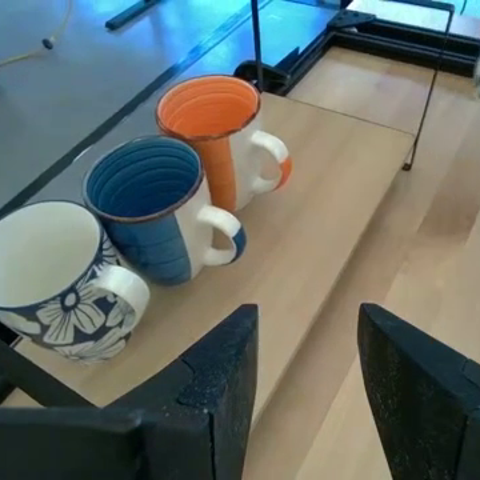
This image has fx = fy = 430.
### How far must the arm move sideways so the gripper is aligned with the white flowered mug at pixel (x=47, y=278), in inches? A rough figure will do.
left 6in

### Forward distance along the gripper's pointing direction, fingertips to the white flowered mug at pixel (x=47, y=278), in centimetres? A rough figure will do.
16cm

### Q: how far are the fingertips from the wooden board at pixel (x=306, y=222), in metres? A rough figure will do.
0.30m

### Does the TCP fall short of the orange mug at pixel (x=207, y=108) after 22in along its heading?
no

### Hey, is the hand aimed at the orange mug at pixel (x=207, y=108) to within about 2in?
no

